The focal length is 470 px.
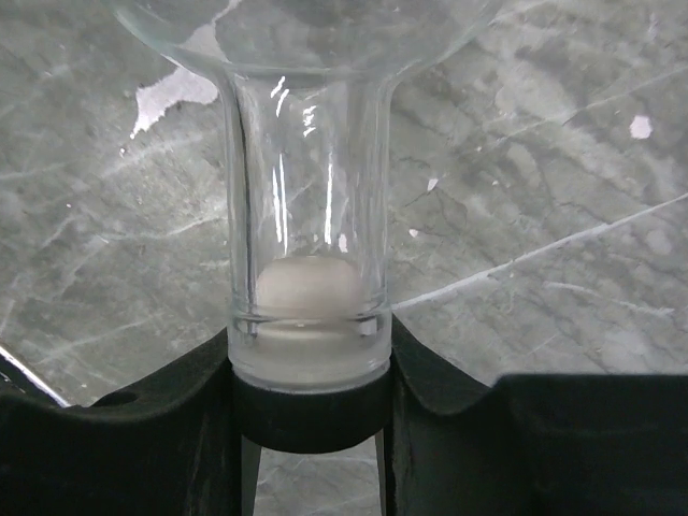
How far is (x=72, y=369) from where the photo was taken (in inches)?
7.28

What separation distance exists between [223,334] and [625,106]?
14.1 cm

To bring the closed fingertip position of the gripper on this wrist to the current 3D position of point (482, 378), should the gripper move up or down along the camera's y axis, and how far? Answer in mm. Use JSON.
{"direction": "down", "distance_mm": 28}

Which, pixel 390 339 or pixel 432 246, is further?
pixel 432 246

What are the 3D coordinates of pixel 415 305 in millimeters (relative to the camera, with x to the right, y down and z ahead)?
(26, 17, 170)

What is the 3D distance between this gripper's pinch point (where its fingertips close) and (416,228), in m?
0.045

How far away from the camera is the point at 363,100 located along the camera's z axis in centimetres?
13.8

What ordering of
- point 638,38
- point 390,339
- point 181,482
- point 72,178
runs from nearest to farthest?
point 181,482
point 390,339
point 638,38
point 72,178

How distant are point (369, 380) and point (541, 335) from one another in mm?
99

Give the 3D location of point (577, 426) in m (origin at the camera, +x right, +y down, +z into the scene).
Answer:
(0.016, 0.012, 0.032)

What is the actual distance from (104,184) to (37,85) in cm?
3.9

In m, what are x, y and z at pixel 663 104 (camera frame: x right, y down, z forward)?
(0.102, -0.049, 0.148)

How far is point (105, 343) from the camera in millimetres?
181

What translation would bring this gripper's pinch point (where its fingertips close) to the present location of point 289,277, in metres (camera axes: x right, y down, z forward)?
(-0.005, -0.014, -0.045)

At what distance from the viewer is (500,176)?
0.156 metres

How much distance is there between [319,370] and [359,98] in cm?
8.1

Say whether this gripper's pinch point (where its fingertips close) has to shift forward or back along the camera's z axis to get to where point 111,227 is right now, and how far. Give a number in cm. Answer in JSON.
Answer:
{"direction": "forward", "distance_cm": 1.9}

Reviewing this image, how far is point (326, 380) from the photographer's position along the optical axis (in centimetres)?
9.6

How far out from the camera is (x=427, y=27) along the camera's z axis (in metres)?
0.142

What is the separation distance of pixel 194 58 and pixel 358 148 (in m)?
0.057

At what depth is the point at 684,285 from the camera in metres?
0.163

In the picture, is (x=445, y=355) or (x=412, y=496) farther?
(x=445, y=355)

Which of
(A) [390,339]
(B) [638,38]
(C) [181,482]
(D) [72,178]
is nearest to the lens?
(C) [181,482]

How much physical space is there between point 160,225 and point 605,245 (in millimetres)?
157

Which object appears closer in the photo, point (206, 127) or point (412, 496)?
point (412, 496)

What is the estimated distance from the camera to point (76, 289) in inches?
6.92

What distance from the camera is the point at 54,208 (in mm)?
168
